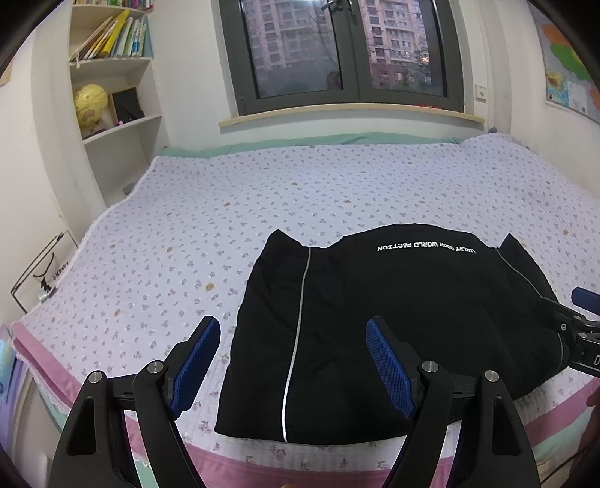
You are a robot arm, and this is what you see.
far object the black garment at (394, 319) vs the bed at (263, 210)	bed
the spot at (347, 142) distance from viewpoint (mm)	956
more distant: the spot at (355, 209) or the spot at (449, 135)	spot at (449, 135)
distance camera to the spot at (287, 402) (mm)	197
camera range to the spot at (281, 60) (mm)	886
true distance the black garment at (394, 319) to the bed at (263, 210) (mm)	491
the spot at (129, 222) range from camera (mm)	679
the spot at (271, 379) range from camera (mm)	220
